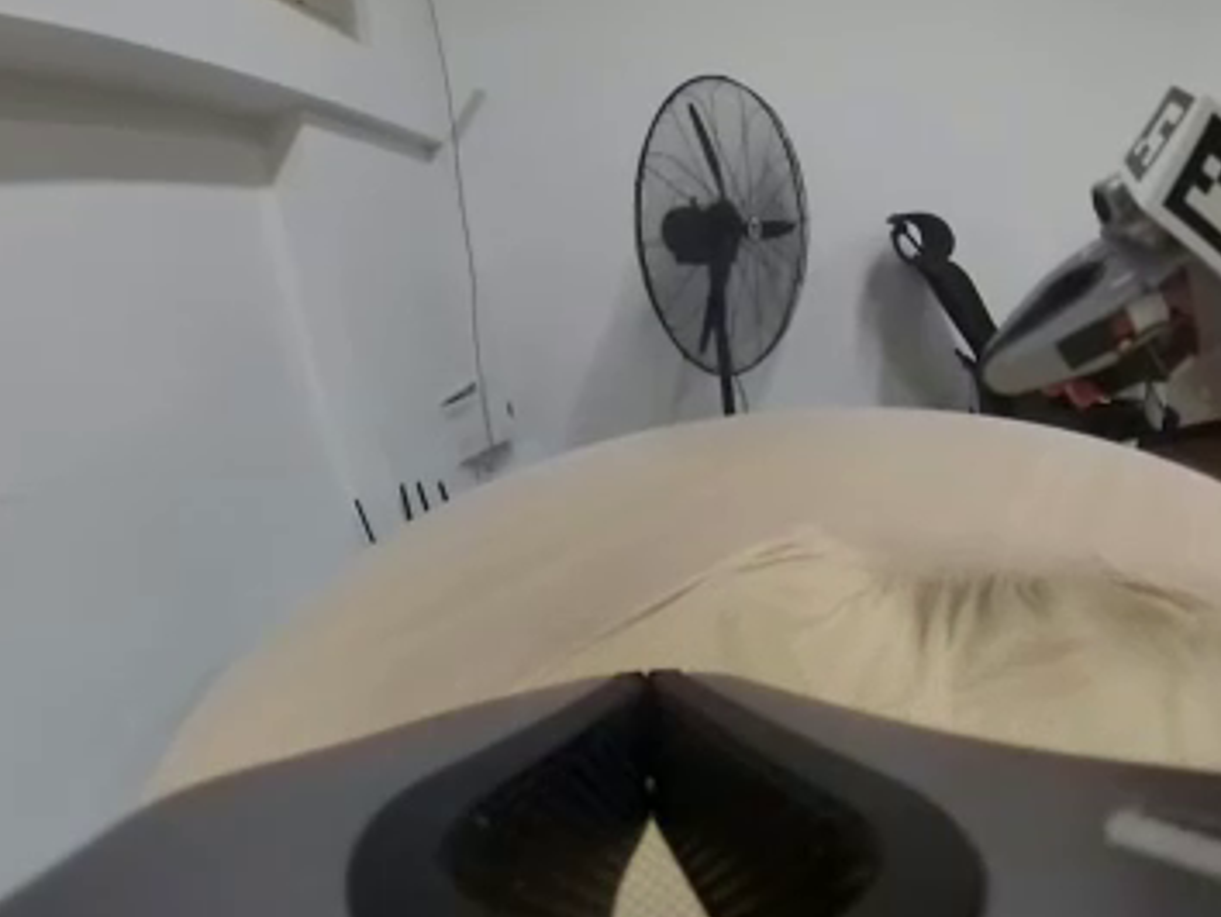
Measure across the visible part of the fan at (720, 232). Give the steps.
True size ≈ 79.2 cm
Opposite edges: (720, 77), (720, 377)
Apparent size = 377 - 77 = 300 px
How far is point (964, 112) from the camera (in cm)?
140.6
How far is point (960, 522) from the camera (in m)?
0.431
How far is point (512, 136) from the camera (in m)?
1.526
